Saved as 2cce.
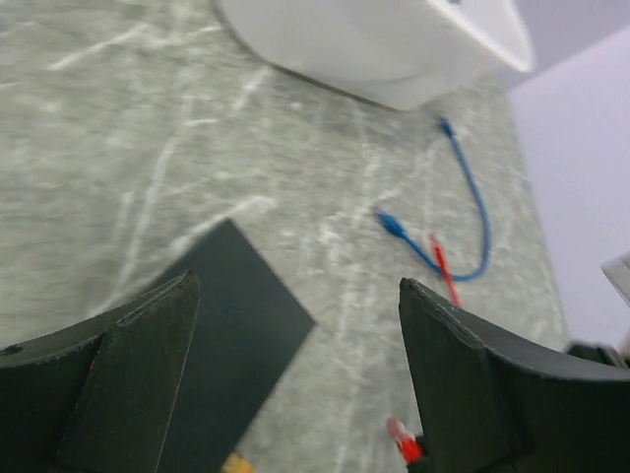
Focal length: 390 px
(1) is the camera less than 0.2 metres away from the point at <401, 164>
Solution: Nope.
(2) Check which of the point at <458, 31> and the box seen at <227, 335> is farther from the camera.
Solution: point at <458, 31>
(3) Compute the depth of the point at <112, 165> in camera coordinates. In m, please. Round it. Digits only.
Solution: 0.24
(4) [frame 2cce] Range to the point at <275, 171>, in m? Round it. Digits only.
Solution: 0.32
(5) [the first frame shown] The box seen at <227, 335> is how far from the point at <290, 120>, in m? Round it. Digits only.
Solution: 0.21
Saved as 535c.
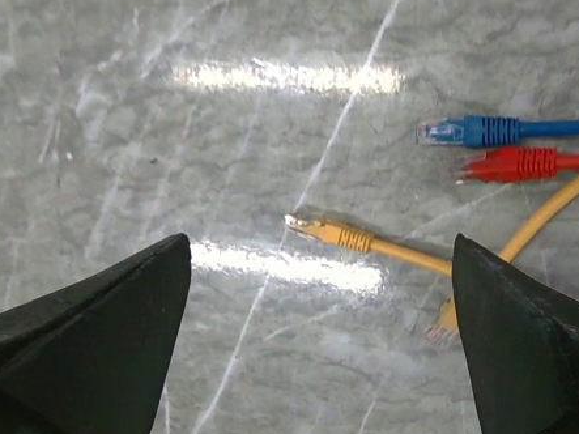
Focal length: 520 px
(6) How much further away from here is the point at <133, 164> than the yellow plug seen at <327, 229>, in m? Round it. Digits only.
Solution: 0.05
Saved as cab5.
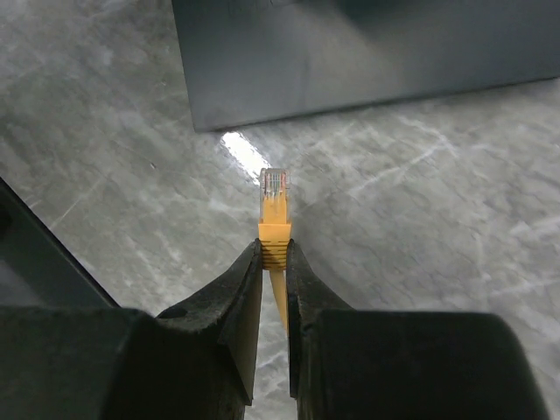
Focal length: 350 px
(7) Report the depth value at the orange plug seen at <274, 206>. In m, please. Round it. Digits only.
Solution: 0.14
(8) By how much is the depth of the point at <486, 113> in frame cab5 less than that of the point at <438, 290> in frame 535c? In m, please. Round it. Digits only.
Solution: 0.08
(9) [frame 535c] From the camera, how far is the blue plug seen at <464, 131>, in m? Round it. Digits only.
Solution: 0.21
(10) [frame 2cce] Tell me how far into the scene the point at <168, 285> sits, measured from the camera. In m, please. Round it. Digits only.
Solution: 0.13
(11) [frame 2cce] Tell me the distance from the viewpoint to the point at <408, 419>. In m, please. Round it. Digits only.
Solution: 0.35
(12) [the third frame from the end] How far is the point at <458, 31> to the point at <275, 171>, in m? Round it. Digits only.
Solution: 0.19
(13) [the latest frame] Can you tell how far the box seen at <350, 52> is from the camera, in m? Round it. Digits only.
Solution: 0.15
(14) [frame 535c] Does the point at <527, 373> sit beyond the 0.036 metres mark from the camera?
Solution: Yep.
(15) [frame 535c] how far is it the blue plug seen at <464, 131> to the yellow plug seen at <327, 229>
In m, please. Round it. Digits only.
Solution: 0.08
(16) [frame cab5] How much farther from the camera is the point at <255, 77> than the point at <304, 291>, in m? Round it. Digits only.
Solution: 0.07
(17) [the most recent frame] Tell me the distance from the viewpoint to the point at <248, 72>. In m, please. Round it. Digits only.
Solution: 0.16
